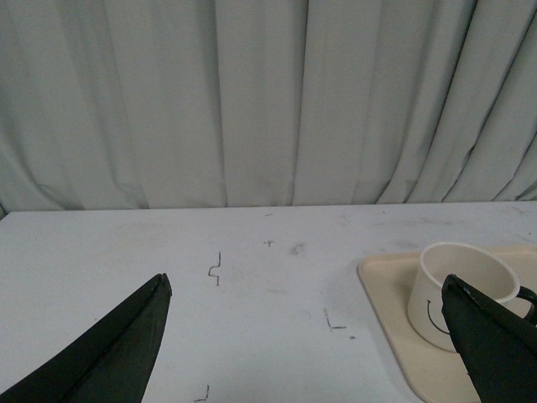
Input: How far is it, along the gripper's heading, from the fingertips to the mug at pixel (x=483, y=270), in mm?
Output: 206 millimetres.
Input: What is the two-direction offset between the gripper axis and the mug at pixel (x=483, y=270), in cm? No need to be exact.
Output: Go 23 centimetres right and 18 centimetres down.
